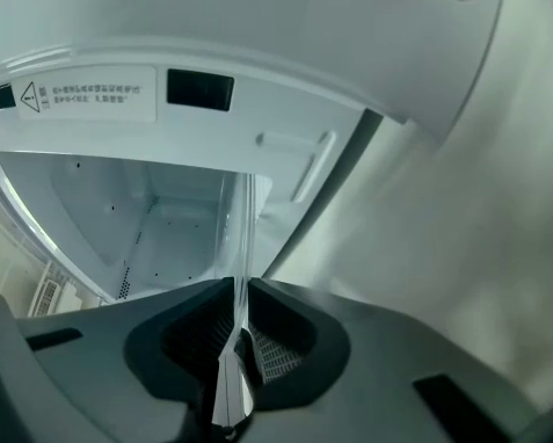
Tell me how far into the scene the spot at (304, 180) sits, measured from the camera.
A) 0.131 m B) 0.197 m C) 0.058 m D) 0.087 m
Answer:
D
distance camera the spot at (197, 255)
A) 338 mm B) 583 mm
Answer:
A
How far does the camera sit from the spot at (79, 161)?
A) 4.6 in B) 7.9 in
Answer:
A
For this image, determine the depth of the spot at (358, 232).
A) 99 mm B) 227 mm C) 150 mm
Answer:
A
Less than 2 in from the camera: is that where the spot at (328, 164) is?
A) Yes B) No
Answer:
B
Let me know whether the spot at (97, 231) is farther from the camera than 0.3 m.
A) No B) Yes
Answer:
A
